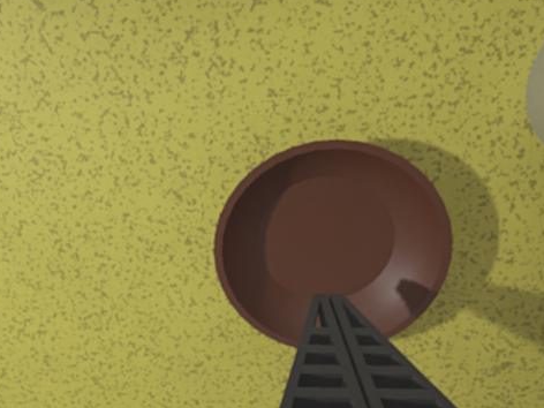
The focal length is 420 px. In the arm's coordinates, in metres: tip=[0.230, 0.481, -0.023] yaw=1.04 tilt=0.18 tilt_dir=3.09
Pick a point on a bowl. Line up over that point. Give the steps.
Bowl: pixel (332, 238)
Going straight down, the gripper lands at: (318, 259)
Gap right in the image ≈ 0.004 m
Gap up in the image ≈ 0.009 m
Image right, in the arm's axes = (cos(yaw), sin(yaw)) = (cos(1.04), sin(1.04)) = (0.506, 0.862)
Image up, in the arm's axes = (-sin(yaw), cos(yaw)) = (-0.862, 0.506)
Move = gap right × image right + gap up × image up = 0.004 × (0.506, 0.862) + 0.009 × (-0.862, 0.506) = (-0.006, 0.008) m
Target = tip + move = (0.230, 0.481) + (-0.006, 0.008) = (0.224, 0.489) m
Length of the move = √((-0.006)² + 0.008²) = 0.010 m
Lined up before the move (within 0.02 m)? 0.010 < 0.02, so yes
